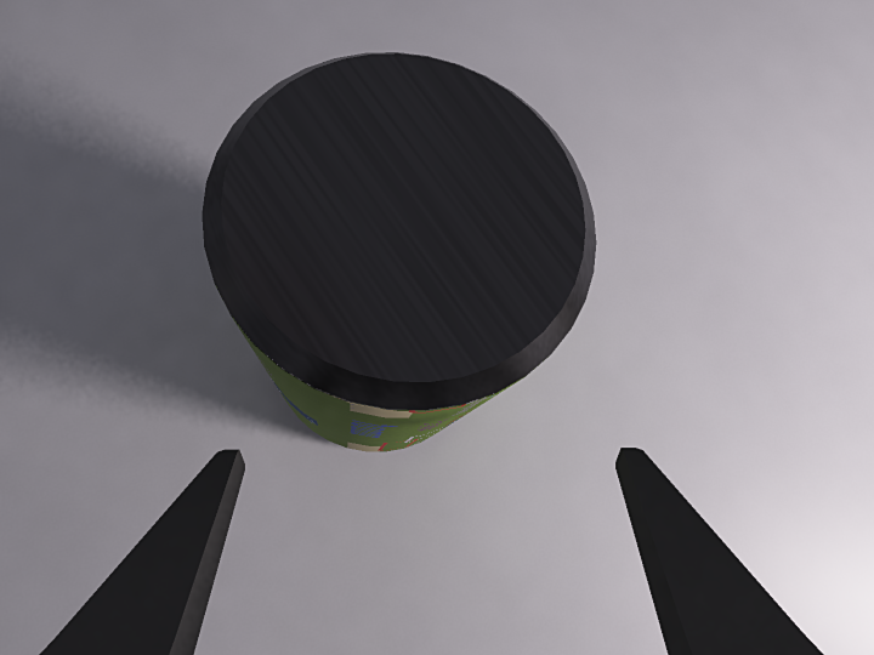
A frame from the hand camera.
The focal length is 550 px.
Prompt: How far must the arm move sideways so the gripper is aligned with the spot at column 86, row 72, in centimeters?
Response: 13.5 to the left

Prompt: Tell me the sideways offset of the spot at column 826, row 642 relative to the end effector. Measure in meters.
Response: 0.143 to the right

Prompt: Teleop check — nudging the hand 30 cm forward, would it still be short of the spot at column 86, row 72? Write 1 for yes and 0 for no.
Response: 0

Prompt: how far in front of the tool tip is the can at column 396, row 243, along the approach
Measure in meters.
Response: 0.024

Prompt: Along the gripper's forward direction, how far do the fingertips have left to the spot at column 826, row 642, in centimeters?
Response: 1.4

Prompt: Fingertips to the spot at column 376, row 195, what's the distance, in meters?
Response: 0.048

